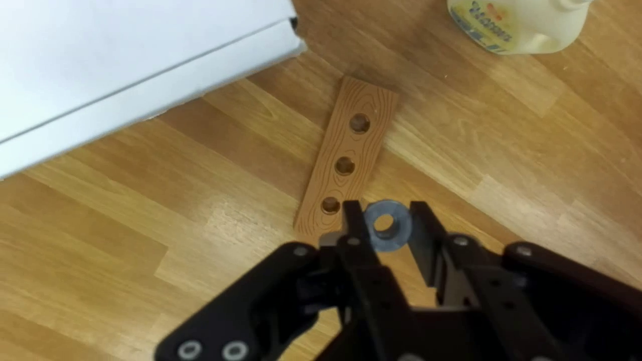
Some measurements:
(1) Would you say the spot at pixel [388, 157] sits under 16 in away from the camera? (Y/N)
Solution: Y
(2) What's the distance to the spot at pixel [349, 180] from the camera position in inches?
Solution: About 10.3 in
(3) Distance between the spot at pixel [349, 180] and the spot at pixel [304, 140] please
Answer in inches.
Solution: About 1.7 in
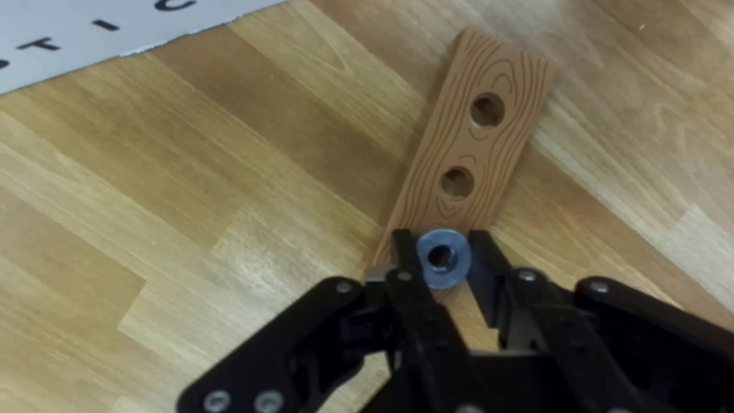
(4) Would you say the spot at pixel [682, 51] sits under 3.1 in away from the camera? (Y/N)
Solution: N
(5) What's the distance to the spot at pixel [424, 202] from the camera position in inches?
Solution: About 6.9 in
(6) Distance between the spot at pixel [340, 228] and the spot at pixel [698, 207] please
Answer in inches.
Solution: About 6.2 in
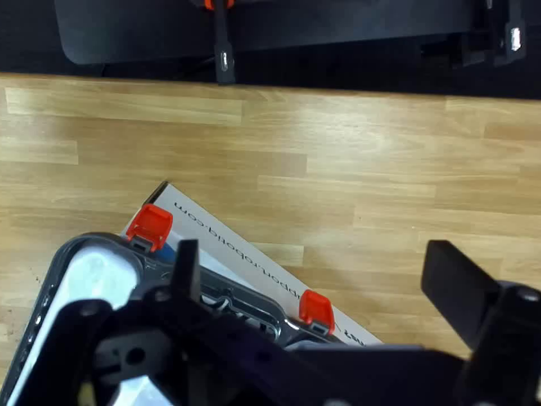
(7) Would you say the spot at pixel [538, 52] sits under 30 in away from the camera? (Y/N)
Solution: N
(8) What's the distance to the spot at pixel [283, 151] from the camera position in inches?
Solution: About 18.3 in
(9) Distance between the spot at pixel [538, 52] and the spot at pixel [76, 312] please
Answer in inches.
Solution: About 58.4 in
